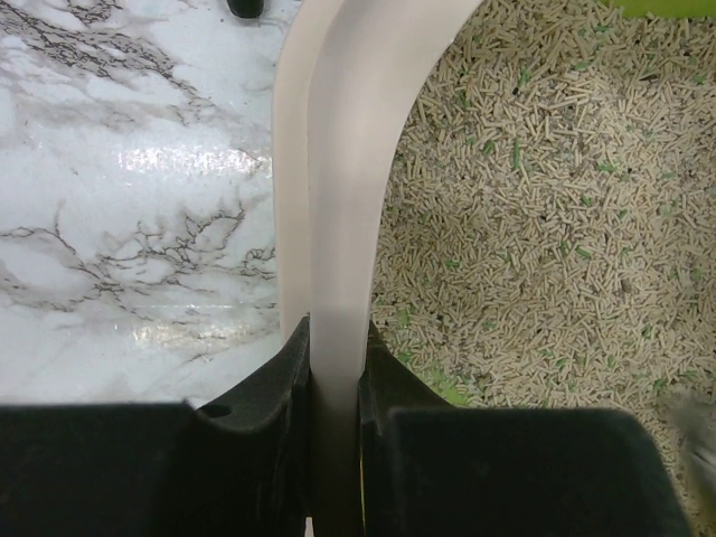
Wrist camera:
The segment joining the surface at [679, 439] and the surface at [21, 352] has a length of 378 mm.
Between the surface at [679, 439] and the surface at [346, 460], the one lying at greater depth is the surface at [679, 439].
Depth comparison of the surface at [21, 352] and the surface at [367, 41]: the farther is the surface at [21, 352].
